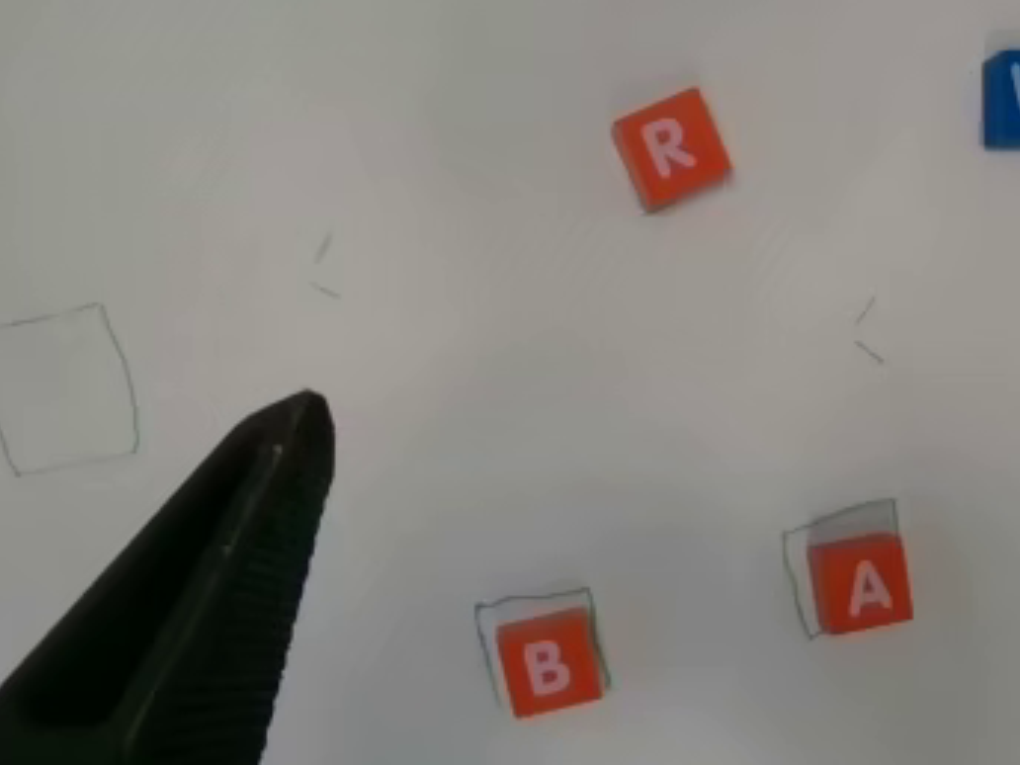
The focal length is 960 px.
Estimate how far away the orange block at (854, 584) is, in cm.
33.0
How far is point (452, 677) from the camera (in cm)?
32.8
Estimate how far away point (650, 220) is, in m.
0.33
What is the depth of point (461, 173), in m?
0.32
